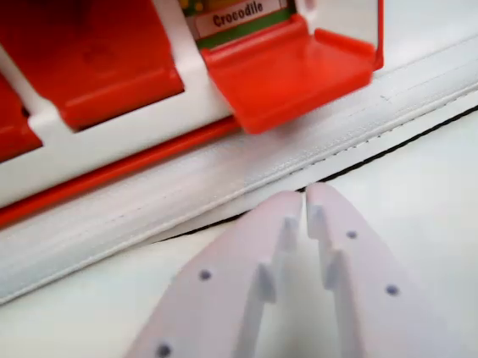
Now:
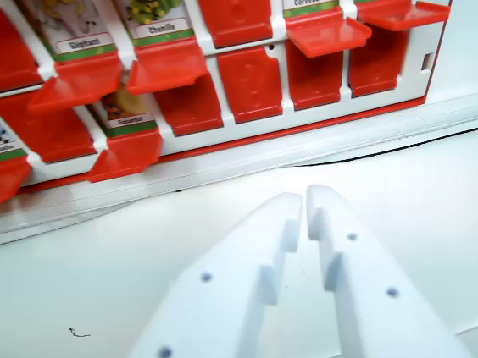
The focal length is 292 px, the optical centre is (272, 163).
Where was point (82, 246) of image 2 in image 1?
out of view
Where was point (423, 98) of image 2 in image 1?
[379, 55]
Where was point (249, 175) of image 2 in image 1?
[63, 282]
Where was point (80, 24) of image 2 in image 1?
out of view
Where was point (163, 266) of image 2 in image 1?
out of view
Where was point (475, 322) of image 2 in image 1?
out of view
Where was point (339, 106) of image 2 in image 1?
[188, 101]
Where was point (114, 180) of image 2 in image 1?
out of view
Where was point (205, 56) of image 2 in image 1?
out of view
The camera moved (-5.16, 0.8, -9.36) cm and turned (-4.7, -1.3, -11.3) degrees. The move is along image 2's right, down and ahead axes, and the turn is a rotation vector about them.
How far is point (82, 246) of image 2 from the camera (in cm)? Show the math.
Same point in image 1: out of view, so can't triangulate
Depth by eye ≈ 17.6 cm
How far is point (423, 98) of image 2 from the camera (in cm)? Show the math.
Same point in image 1: (379, 55)
Lens distortion: small
Without the rotation = (379, 55) rotated by (4.7, 1.3, 11.3) degrees = (412, 51)
Shift in y = 51 − 98 = -47 px
Pixels from centre = 51 − 163 = -112 px
Depth = (focal length × move down − pixels from centre × move ahead) / shift = (292 × 0.8 − (-112) × (-9.36)) / (-47) = (233.6 − 1048.32) / (-47) = -814.72 / (-47) = 17.3 cm
